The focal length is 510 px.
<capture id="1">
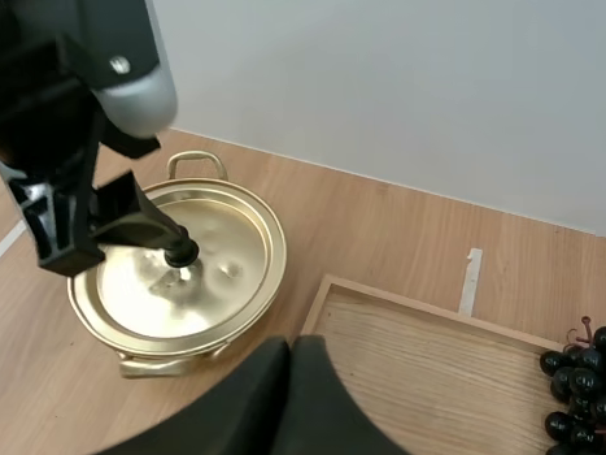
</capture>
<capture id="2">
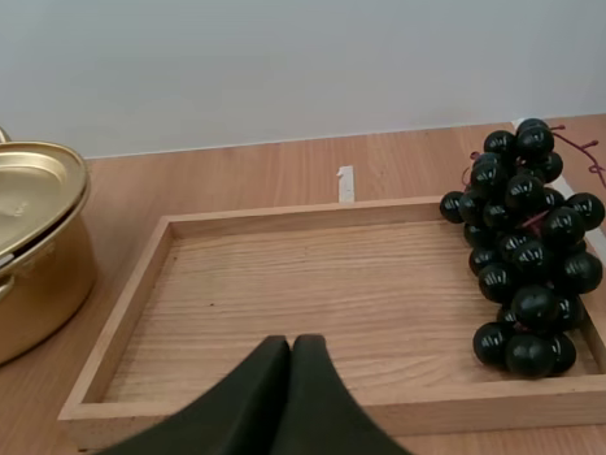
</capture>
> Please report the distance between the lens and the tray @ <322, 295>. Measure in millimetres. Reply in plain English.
The camera sees the tray @ <322, 295> at a depth of 298mm.
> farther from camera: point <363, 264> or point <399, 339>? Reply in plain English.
Comparing how far point <363, 264> and point <399, 339> are from the camera, the farther is point <363, 264>.
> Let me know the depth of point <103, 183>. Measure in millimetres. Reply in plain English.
The camera depth at point <103, 183> is 467mm.
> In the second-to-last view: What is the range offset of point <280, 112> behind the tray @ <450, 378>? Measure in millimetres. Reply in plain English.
The front-to-back separation from the tray @ <450, 378> back to point <280, 112> is 126mm.
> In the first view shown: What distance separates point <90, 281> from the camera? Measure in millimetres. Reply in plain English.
Measured from the camera, point <90, 281> is 406mm away.
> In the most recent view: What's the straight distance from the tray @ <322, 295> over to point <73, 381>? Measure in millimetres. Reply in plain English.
A straight line from the tray @ <322, 295> to point <73, 381> would be 144mm long.
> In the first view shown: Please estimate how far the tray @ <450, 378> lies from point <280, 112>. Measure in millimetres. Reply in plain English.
The distance of the tray @ <450, 378> from point <280, 112> is about 311mm.
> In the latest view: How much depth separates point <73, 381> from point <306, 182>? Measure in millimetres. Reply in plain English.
Along the viewing axis, point <306, 182> lies beyond point <73, 381> by 135mm.
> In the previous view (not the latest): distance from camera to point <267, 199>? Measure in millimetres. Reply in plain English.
The distance from the camera to point <267, 199> comes out to 543mm.
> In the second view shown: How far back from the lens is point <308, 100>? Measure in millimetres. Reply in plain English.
Point <308, 100> has a depth from the camera of 461mm.
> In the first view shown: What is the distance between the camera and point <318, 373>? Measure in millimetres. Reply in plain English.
From the lens, point <318, 373> is about 96mm away.
